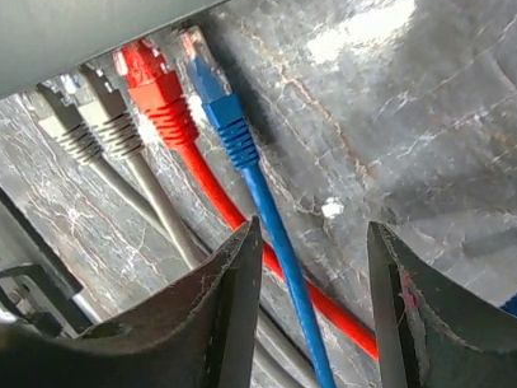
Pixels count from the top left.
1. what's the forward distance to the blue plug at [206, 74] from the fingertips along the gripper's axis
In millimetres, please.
Around 32 millimetres forward.
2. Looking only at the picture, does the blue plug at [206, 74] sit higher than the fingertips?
Yes.
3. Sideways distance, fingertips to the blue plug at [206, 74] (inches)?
My estimate is 1.2 inches to the left.
